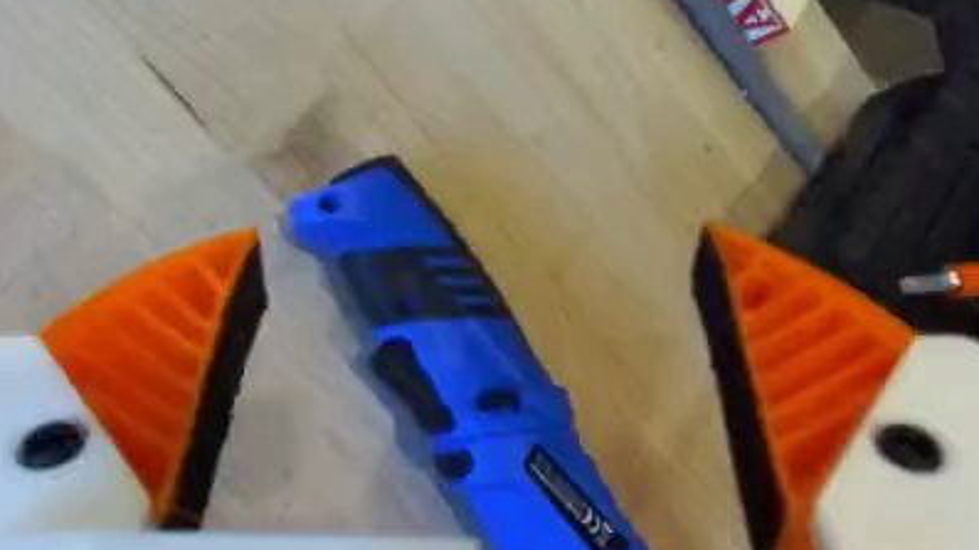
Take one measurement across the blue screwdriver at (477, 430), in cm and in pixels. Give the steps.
Actual size ≈ 4.8 cm
Edge pixels: (429, 463), (550, 383)
Apparent size = √((550 − 429)² + (463 − 383)²) = 145 px
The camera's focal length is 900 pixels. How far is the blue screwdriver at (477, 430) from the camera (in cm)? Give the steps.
Distance = focal length × actual size / apparent size = 900 × 4.8 / 145 = 29.8 cm
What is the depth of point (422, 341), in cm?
28.5
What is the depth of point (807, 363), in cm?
13.7
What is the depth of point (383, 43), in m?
0.338
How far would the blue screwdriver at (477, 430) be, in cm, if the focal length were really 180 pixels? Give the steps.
Distance = focal length × actual size / apparent size = 180 × 4.8 / 145 = 6.0 cm
